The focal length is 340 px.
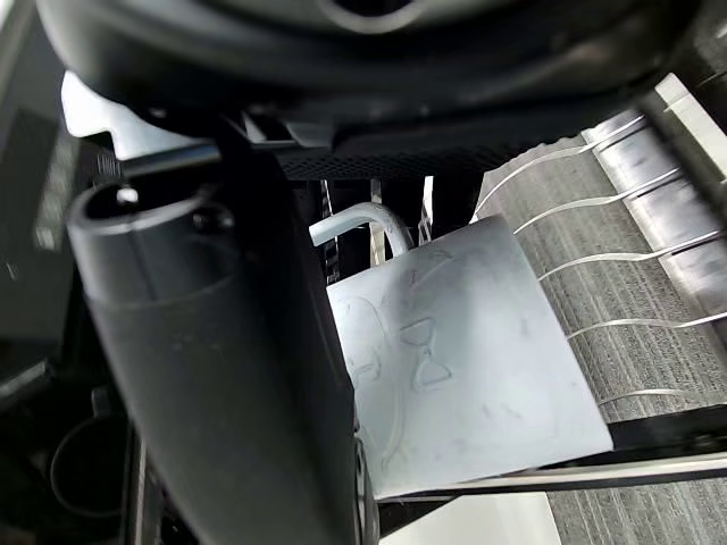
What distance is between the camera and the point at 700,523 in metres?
0.434

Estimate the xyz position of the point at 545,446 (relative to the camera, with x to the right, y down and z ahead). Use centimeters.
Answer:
(4.4, 4.2, 8.5)

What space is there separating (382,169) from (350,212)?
1.35 inches

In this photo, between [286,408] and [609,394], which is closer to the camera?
[286,408]

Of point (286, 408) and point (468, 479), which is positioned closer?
point (286, 408)

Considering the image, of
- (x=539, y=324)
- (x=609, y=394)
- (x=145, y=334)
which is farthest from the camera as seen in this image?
(x=609, y=394)

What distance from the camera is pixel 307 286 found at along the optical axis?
6.2cm

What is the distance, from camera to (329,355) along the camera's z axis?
6.8 centimetres

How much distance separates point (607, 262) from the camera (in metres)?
0.573

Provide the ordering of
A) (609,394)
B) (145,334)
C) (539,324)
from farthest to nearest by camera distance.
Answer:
1. (609,394)
2. (539,324)
3. (145,334)

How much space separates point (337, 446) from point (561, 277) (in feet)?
2.155

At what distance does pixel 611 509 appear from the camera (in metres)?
0.502

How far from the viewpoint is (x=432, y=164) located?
0.084 metres

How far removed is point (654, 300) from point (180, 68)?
26.04 inches

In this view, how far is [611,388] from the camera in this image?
0.535 m

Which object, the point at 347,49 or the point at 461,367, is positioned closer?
the point at 347,49

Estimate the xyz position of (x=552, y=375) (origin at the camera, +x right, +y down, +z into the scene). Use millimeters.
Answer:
(46, 24, 86)

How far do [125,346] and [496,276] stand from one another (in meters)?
0.082

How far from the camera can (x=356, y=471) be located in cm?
8.3

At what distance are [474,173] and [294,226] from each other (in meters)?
0.057

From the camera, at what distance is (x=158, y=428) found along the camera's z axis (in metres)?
0.051

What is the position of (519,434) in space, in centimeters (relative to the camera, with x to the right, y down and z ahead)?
(3.8, 4.0, 8.7)

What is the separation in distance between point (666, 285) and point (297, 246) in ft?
2.110
